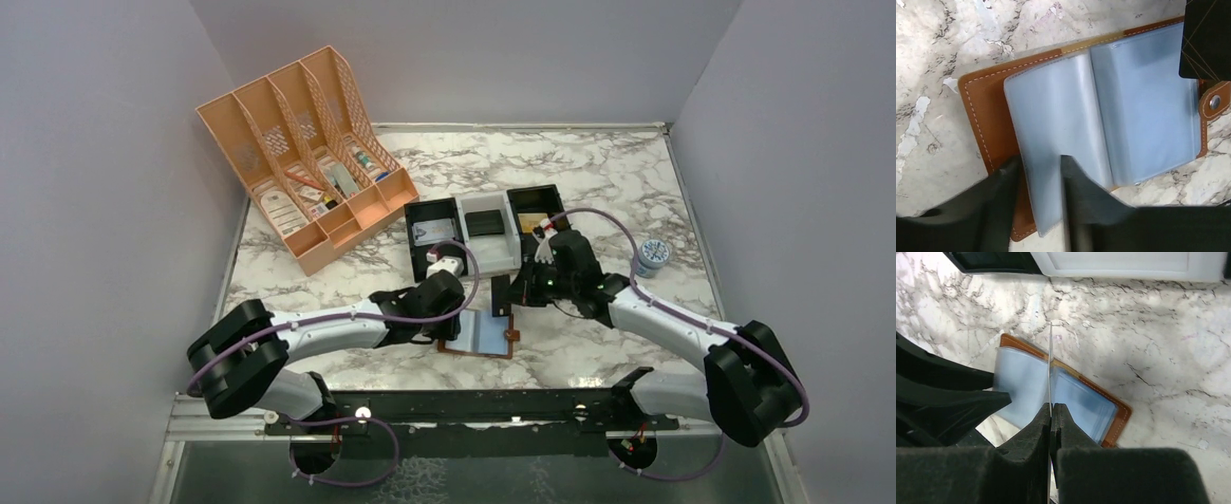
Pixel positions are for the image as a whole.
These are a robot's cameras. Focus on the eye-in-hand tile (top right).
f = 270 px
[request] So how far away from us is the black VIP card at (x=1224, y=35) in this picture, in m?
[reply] 0.122 m
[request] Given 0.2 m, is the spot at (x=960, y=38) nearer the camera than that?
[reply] Yes
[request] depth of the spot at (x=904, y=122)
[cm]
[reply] 14.0 cm
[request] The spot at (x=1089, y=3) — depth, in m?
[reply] 0.155 m
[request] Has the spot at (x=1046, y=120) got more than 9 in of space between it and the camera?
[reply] No
